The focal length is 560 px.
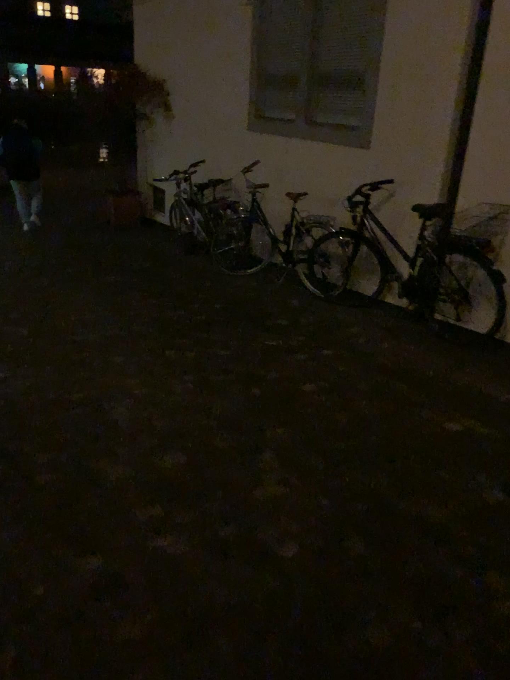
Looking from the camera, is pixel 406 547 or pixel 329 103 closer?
pixel 406 547

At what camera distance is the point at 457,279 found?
13.5 ft

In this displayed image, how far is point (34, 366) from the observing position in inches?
131

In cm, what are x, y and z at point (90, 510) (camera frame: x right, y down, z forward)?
(-60, 65, 206)

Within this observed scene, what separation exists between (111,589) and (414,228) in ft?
11.5

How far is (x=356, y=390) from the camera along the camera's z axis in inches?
126

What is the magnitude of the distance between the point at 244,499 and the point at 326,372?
142 cm

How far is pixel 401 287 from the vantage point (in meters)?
4.53

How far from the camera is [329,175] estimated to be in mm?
4965

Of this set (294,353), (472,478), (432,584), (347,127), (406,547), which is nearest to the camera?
(432,584)

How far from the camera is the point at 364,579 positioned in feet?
5.80

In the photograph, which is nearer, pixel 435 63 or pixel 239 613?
pixel 239 613

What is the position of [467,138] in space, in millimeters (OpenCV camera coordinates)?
(1425, -1297, 3746)

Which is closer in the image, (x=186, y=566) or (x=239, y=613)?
(x=239, y=613)

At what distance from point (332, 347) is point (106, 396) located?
1595 millimetres

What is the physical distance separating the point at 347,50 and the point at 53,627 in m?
4.44

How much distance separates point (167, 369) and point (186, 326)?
845mm

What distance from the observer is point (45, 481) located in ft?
7.30

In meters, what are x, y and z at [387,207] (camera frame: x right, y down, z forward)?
(1.07, -1.01, 4.51)

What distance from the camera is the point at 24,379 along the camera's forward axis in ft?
10.3

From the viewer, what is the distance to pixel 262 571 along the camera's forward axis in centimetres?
180

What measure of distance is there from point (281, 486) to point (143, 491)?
21.5 inches

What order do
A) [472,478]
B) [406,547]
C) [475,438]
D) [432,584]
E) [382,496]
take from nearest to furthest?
[432,584]
[406,547]
[382,496]
[472,478]
[475,438]
